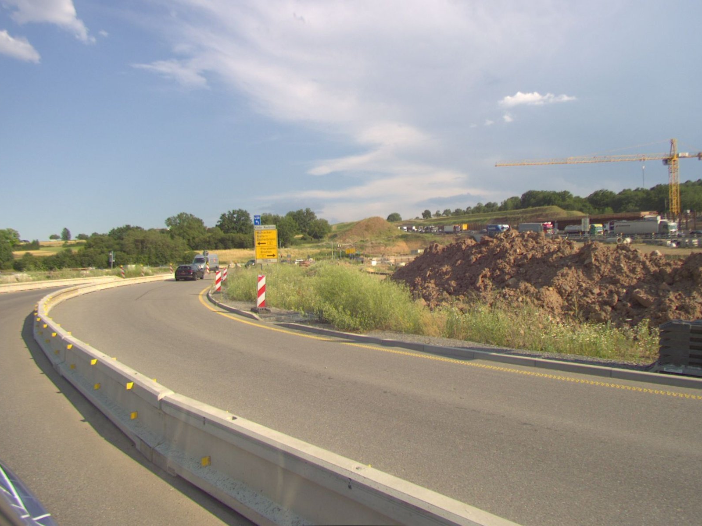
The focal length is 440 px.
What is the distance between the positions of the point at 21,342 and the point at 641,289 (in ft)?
46.5

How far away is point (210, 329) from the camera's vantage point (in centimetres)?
1078

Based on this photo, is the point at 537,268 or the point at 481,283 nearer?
the point at 537,268

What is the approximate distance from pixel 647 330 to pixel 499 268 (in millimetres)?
6841

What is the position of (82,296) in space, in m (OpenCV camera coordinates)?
(-14.62, 1.75, 23.96)

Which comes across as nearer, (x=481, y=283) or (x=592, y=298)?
(x=592, y=298)

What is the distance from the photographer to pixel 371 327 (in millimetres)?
9649

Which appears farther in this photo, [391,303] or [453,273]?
[453,273]

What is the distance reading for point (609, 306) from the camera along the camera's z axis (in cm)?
1100

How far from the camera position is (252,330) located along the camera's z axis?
10941 mm

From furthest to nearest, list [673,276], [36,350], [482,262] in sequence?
[482,262] → [673,276] → [36,350]

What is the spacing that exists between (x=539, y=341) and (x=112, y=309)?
49.2 feet

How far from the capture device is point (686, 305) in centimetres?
977

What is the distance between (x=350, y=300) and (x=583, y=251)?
25.2 feet

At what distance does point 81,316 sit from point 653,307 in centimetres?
1616

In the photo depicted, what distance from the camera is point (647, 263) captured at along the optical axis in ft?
39.2

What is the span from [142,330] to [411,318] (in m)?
6.50

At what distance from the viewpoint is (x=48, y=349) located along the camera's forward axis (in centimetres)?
736

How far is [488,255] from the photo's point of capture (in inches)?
732

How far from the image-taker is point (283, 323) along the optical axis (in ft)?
40.7

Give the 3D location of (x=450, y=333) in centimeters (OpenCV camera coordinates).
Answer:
(222, 152, 972)

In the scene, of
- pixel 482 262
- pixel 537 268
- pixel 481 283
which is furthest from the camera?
pixel 482 262

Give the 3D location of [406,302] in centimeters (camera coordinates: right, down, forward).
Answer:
(133, 91, 1047)
